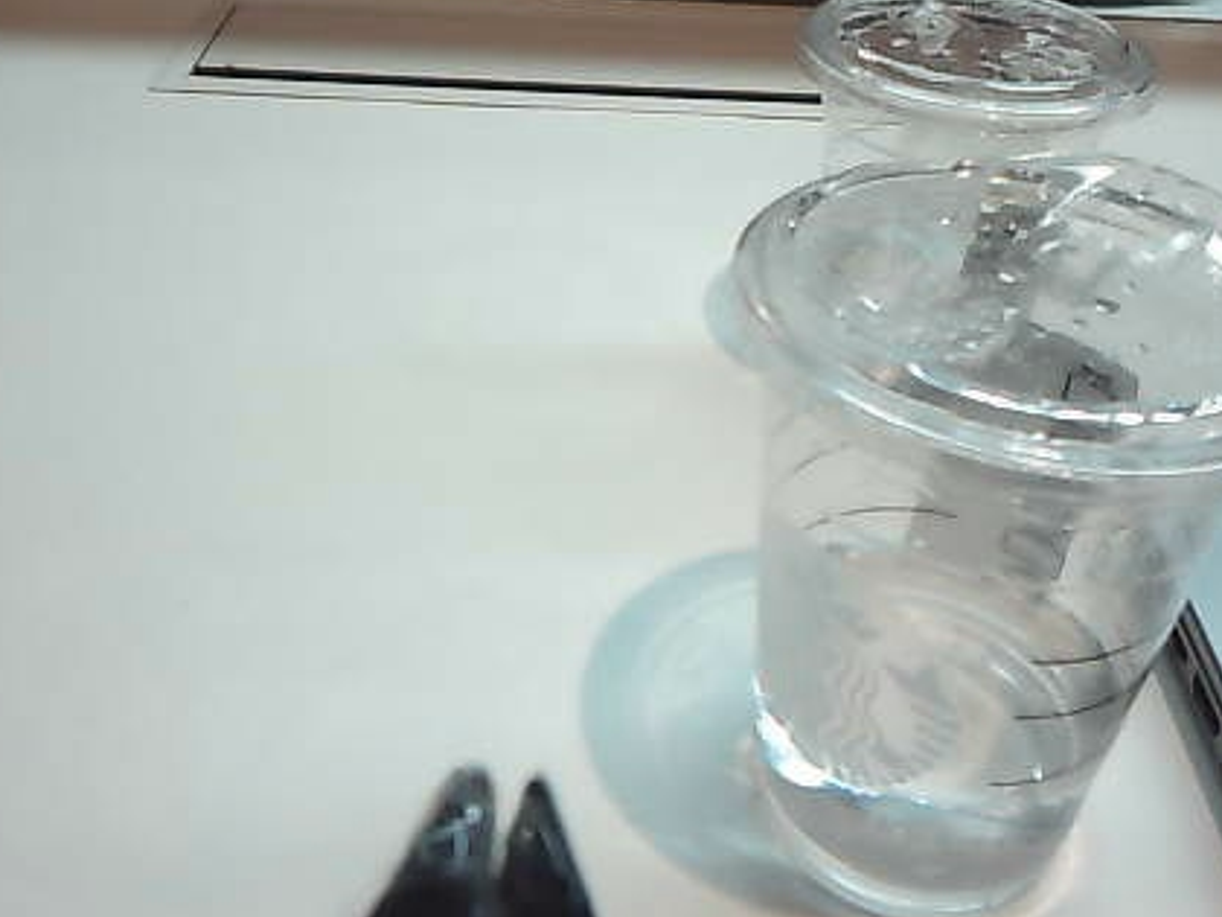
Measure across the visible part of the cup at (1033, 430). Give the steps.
True span ≈ 12.3 cm
Opposite edges: (1005, 163), (1075, 817)
Span in the image = √((1075 − 1005)² + (817 − 163)²) = 658 px
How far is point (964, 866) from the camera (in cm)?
24.6
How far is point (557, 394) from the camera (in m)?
0.400
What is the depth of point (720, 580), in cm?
33.4
